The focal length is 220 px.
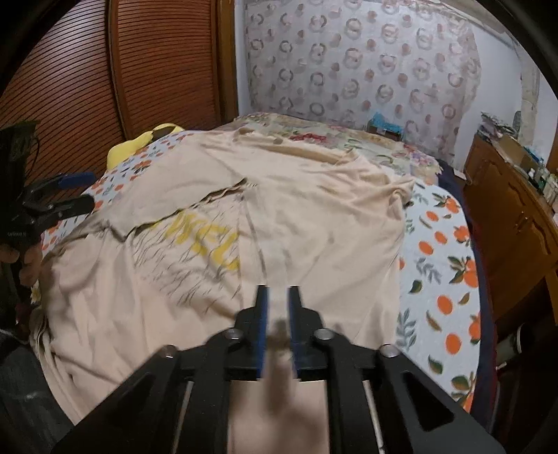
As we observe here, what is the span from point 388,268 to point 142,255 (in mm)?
235

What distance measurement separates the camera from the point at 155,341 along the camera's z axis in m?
0.139

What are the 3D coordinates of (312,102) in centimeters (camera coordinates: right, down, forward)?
(33.0, -127.7, 173.6)

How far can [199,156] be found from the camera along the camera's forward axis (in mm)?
326

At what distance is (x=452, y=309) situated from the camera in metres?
0.148

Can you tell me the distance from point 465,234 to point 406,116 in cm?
181.7

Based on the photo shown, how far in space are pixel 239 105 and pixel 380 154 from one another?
174.7 cm

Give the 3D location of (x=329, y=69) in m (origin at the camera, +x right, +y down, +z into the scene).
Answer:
(0.457, -1.490, 1.454)

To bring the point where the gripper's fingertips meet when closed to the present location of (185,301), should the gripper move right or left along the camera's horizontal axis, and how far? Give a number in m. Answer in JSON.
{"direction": "left", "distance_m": 0.076}

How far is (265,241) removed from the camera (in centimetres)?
20.4

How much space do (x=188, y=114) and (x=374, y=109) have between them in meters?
1.510

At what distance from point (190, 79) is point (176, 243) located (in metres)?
1.169

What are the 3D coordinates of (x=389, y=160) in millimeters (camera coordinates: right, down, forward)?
(545, -386, 923)

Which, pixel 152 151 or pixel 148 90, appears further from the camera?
pixel 148 90

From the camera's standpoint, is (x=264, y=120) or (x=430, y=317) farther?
(x=264, y=120)

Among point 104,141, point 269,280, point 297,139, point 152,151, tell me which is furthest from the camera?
point 297,139

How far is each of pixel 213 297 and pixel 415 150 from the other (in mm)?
1387

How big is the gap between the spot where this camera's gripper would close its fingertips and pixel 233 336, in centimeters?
5.4

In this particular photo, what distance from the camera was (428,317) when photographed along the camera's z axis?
0.481 ft

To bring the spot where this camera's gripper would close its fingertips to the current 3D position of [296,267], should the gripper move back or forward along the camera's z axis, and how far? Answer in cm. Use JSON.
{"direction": "forward", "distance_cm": 5.2}

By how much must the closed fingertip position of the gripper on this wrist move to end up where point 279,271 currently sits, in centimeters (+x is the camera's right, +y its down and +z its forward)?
(0.1, -1.0, 4.9)

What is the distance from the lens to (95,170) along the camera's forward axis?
632 millimetres

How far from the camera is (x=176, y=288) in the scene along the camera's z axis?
0.170 meters

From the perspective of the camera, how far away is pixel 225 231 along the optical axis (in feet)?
0.706

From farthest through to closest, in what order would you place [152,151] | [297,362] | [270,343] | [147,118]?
1. [147,118]
2. [152,151]
3. [270,343]
4. [297,362]

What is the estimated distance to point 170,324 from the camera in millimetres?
149

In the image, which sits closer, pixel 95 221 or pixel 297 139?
pixel 95 221
